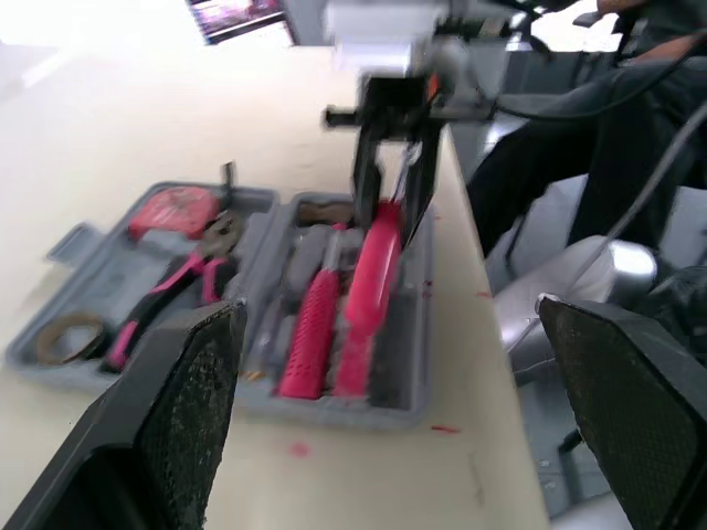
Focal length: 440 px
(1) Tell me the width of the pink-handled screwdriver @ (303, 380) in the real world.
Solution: Somewhere near 0.8 inches.
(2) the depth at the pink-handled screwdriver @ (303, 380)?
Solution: It's roughly 9.2 inches from the lens.
